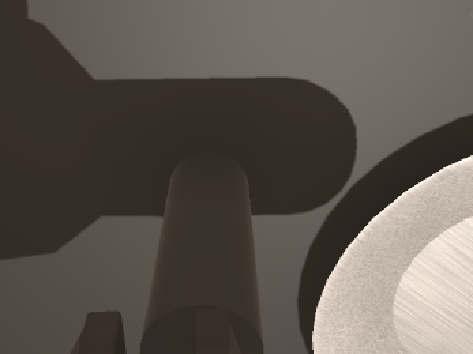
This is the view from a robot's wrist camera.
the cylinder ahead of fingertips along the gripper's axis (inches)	0.6
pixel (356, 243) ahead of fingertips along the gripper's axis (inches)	2.4
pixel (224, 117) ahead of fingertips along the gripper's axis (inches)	3.3
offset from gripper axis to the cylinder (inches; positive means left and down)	-0.4, -0.3
